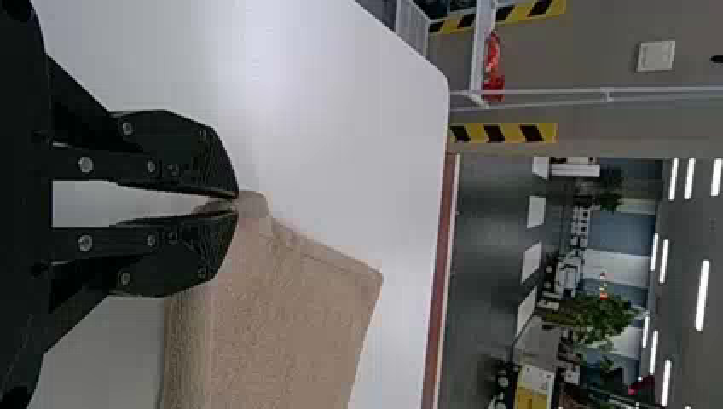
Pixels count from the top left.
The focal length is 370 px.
Q: the depth at the point at (469, 293)?
1. 8.7 feet
2. 6.1 feet
3. 17.9 feet
4. 12.5 feet
A: 4
Q: Camera distance of the point at (537, 224)?
1. 38.0 feet
2. 23.6 feet
A: 2
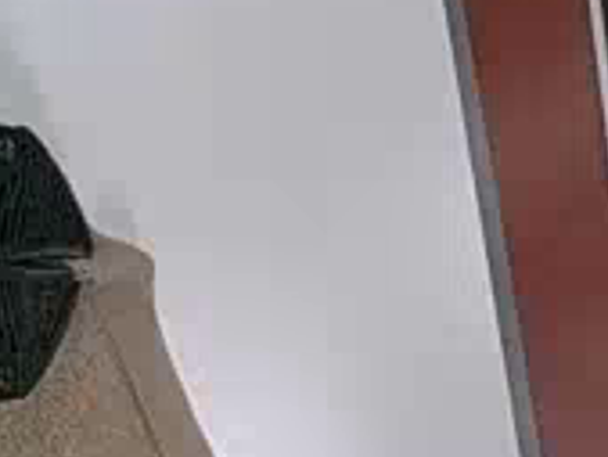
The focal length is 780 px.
Q: the depth at the point at (70, 422)?
1. 0.7 feet
2. 1.1 feet
A: 1
Q: Camera distance of the point at (192, 203)?
1. 2.1 feet
2. 1.3 feet
3. 3.3 feet
4. 0.8 feet
A: 4
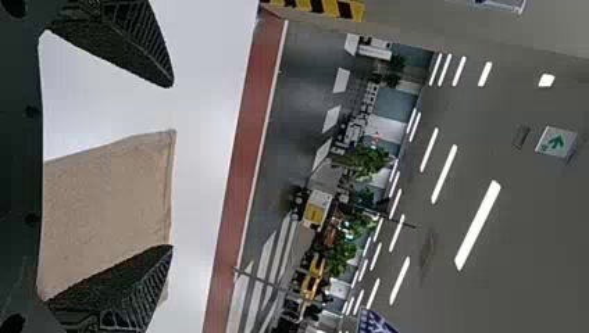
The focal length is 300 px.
Q: the depth at the point at (259, 52)?
1. 8.7 feet
2. 17.2 feet
A: 1
Q: Camera distance of the point at (407, 72)?
1. 41.9 feet
2. 76.7 feet
A: 1
